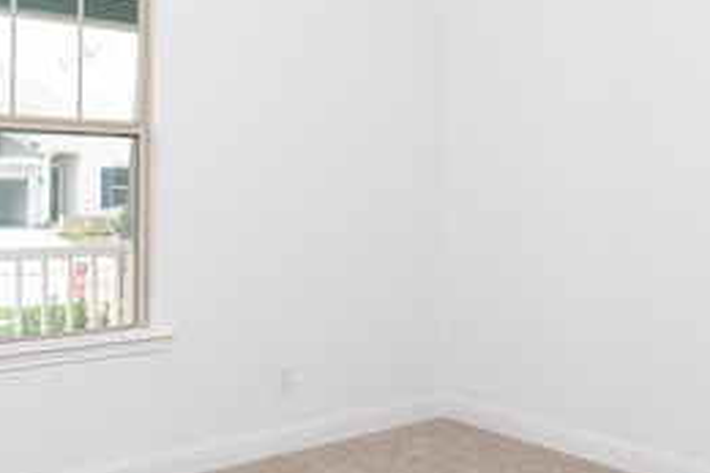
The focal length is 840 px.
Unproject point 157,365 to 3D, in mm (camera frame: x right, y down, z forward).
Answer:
(-784, 499, 3354)

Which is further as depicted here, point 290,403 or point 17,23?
point 290,403

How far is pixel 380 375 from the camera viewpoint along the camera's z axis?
408cm

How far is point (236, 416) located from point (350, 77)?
1.61m

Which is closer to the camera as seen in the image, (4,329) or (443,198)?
(4,329)

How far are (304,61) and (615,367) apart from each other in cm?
187

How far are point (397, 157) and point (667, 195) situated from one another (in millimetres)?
1317

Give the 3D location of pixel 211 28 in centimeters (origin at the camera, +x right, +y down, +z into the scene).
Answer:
(-60, -87, 345)

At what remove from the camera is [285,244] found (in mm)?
3722

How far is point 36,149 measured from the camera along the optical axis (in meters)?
3.15

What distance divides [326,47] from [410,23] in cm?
55

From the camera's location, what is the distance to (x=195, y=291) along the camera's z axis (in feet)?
11.3

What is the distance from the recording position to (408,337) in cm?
418

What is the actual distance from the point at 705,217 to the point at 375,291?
1.54 meters

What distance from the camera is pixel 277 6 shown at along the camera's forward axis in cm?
365

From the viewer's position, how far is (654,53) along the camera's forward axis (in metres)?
3.31

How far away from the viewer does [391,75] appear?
4063 millimetres

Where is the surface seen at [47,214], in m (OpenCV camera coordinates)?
(-1.18, -0.09, 3.22)

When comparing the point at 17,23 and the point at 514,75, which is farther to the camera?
the point at 514,75

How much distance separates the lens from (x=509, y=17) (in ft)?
12.7

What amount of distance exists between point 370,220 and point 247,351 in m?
0.87
